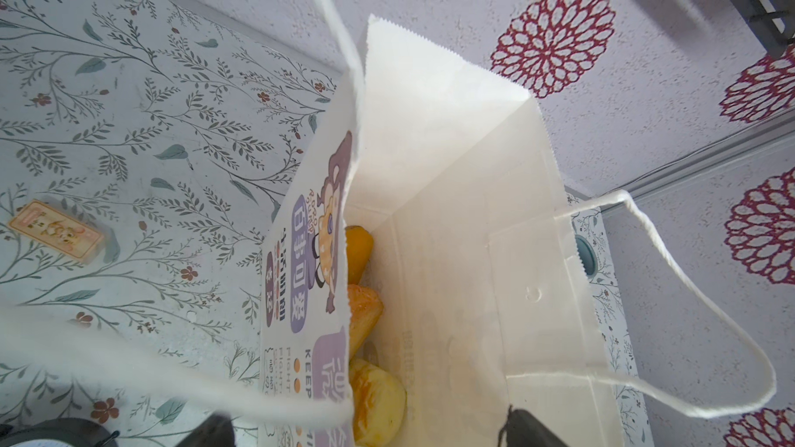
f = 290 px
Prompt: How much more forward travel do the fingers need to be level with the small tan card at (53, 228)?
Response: approximately 0.185 m

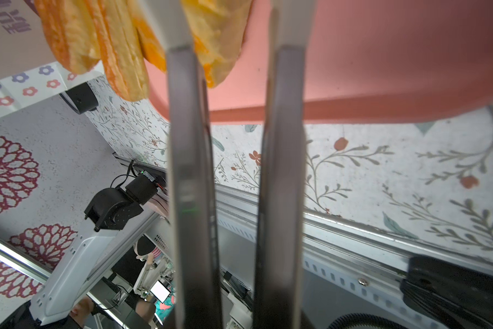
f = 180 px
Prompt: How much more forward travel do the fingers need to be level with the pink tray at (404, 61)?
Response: approximately 0.027 m

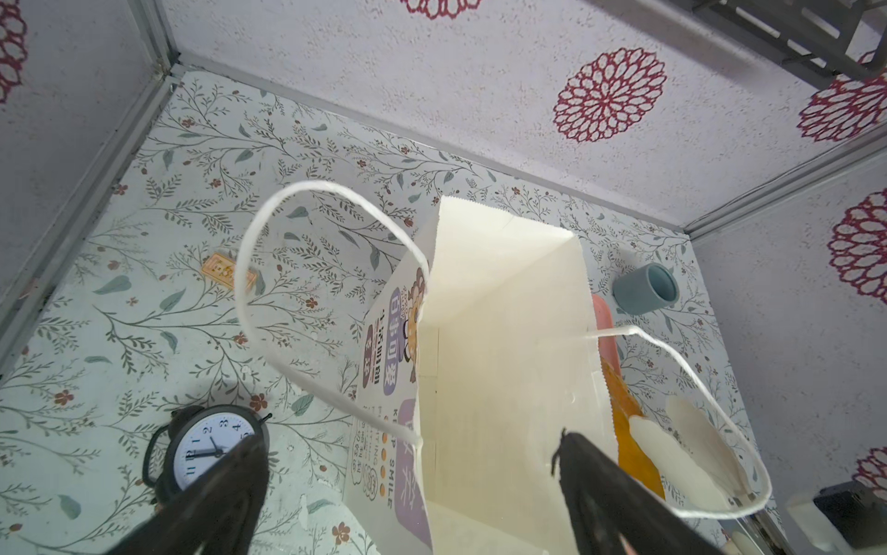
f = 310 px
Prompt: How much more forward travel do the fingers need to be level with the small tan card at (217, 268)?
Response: approximately 0.293 m

